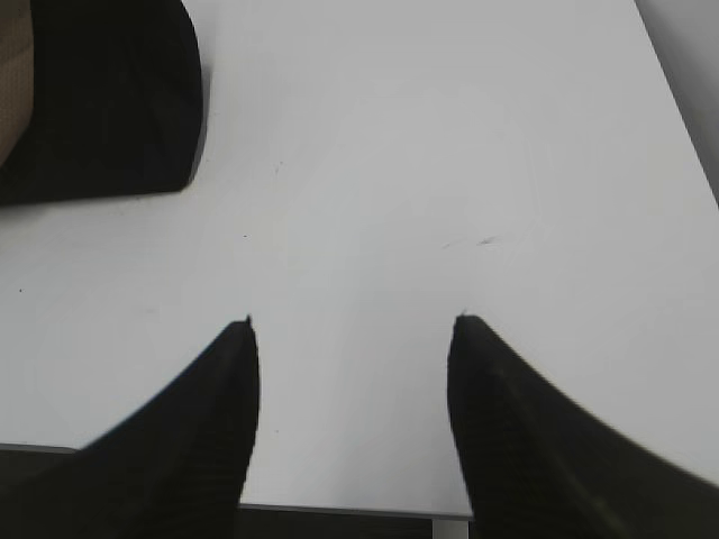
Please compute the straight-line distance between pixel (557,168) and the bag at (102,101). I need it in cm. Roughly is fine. 32
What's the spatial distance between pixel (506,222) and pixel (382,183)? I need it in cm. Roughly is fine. 9
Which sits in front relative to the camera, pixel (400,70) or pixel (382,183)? pixel (382,183)
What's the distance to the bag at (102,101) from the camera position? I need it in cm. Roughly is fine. 36
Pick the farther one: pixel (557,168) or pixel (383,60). pixel (383,60)
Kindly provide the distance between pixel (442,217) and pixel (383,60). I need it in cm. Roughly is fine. 17
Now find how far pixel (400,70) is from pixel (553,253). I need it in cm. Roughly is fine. 21
